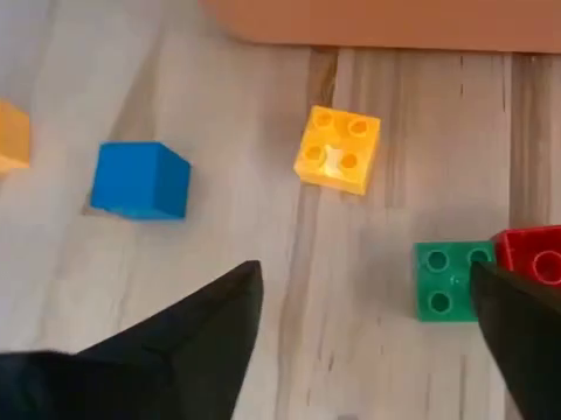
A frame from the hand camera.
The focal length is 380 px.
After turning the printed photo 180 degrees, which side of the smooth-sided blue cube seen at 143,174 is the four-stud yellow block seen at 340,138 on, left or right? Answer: left
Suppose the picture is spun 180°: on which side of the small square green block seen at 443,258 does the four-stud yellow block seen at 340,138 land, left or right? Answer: right
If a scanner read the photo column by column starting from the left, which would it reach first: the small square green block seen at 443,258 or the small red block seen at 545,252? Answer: the small square green block
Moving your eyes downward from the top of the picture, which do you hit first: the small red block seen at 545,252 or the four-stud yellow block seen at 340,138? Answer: the four-stud yellow block
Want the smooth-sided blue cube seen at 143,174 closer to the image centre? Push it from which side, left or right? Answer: left
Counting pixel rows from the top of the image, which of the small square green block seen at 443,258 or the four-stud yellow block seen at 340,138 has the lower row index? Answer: the four-stud yellow block
